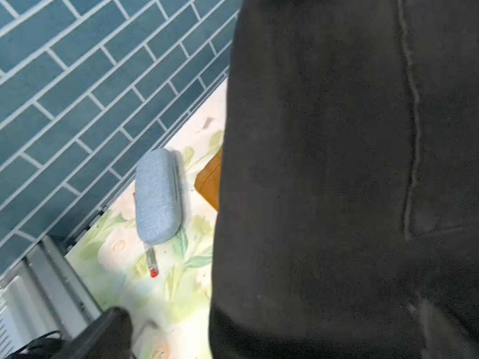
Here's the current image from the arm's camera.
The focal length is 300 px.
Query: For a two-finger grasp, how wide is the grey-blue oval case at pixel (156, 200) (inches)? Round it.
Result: 3 inches
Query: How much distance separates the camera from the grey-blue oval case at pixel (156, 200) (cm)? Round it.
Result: 44 centimeters
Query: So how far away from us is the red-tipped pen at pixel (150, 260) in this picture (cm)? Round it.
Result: 42 centimeters
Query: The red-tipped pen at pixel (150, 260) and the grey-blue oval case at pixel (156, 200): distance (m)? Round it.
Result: 0.08 meters
